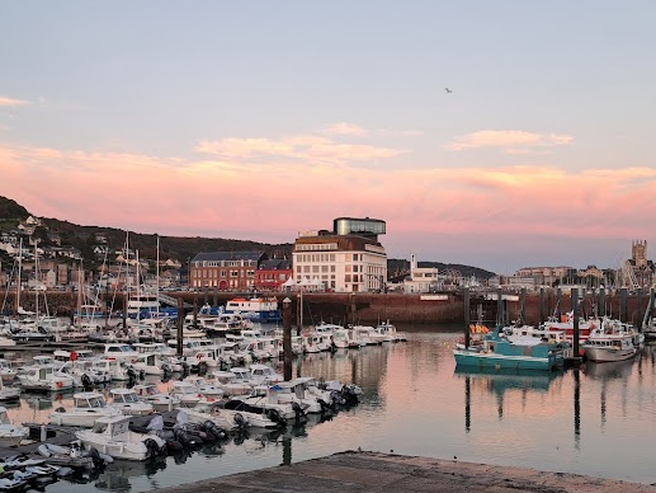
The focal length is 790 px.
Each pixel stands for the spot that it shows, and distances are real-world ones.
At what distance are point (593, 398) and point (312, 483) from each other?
30159 millimetres

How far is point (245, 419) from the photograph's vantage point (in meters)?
32.3

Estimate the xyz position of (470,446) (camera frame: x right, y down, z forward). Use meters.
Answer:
(5.46, 7.73, 30.58)

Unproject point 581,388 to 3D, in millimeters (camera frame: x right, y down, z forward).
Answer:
(14764, 8304, 46760)

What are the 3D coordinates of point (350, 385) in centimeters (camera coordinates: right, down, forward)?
(118, 730, 4128)

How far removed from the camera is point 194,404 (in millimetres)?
34916

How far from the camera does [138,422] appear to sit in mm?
29783

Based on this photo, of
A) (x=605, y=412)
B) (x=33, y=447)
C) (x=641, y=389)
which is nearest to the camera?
(x=33, y=447)

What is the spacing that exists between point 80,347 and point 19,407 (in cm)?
2685

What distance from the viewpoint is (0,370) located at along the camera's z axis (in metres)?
43.4

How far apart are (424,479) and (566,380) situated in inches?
1389

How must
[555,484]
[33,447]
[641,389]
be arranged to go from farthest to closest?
[641,389]
[33,447]
[555,484]

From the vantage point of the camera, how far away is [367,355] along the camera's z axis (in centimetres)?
6539

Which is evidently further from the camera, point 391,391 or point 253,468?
point 391,391

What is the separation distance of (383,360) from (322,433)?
2924 centimetres

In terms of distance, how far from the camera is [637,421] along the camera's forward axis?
3601cm

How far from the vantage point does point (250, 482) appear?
55.1 ft

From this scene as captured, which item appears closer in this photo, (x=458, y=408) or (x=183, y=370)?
(x=458, y=408)

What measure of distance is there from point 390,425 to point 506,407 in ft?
27.2

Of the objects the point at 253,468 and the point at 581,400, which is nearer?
the point at 253,468

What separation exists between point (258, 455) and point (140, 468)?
4670 millimetres

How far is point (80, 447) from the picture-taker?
1004 inches

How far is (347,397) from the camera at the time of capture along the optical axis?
130 ft
